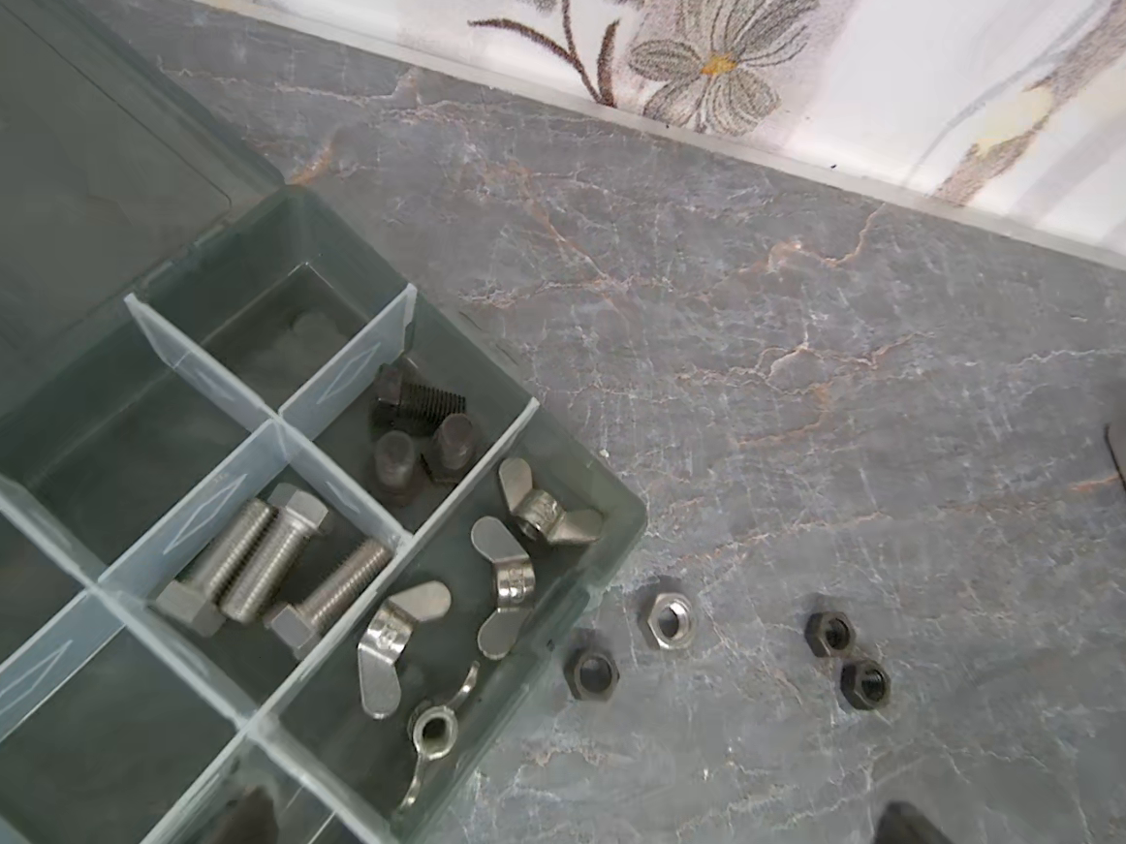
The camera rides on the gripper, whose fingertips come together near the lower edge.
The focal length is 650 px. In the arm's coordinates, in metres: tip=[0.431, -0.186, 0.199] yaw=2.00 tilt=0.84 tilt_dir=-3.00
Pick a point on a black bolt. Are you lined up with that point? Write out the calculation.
Black bolt: at (412, 407)
Spot straight below the gripper: (429, 750)
Offset right in the picture ≈ -0.017 m
Offset up in the picture ≈ 0.130 m
Picture right, in the arm's axes = (cos(yaw), sin(yaw)) = (cos(2.00), sin(2.00)) = (-0.416, 0.909)
Picture up, in the arm's axes = (-sin(yaw), cos(yaw)) = (-0.909, -0.416)
Move = offset right * picture right + offset up * picture up = -0.017 * (-0.416, 0.909) + 0.130 * (-0.909, -0.416) = (-0.111, -0.070) m
Goal = tip + move = (0.431, -0.186) + (-0.111, -0.070) = (0.320, -0.256) m
Length of the move = sqrt((-0.111)^2 + (-0.070)^2) = 0.131 m
Lined up (within 0.02 m)? 0.131 >= 0.02, so no
